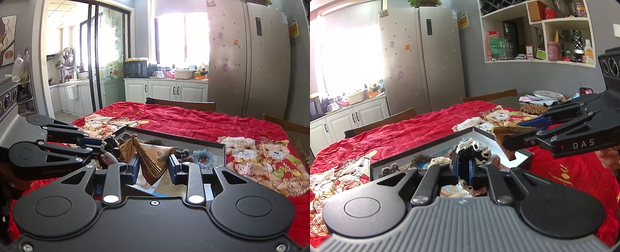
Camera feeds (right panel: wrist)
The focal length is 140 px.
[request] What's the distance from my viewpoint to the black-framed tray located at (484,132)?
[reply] Around 405mm.
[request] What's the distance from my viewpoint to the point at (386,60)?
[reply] Around 1174mm.
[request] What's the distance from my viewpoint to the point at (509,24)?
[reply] Around 2498mm.
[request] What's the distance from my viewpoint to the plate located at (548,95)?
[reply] Around 802mm.
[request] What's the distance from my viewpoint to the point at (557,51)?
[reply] Around 751mm.
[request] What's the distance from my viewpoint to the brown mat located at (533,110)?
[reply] Around 657mm.
